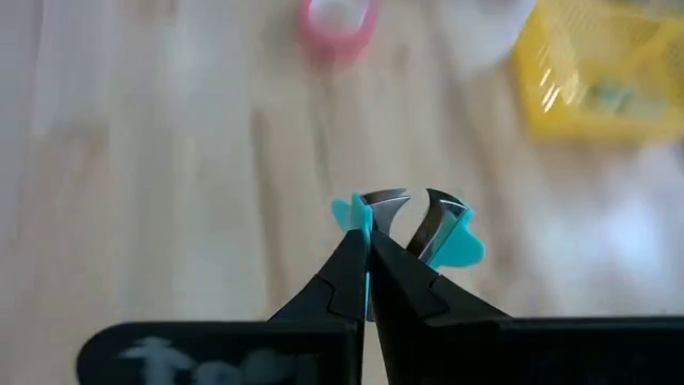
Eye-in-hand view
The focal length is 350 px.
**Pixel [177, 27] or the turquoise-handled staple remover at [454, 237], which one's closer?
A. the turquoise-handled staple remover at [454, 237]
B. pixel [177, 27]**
A

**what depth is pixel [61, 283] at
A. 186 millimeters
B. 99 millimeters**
A

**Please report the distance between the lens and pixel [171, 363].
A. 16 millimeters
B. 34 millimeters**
B

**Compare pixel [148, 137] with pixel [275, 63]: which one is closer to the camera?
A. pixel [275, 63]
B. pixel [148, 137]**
B

